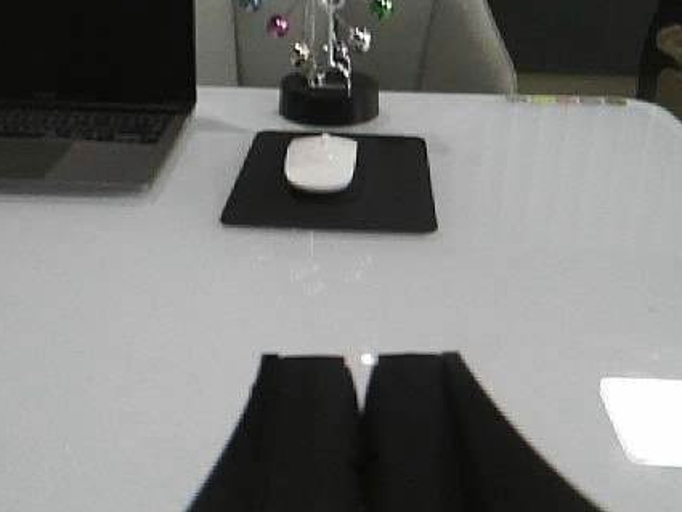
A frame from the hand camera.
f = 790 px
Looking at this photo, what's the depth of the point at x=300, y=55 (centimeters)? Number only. 80.1
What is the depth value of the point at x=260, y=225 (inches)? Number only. 23.0
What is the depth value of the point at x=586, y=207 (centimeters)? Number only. 63.3
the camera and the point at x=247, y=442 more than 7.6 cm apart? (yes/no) Yes
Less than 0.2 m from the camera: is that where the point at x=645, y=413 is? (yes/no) No
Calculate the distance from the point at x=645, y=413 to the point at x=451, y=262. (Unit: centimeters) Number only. 17.2
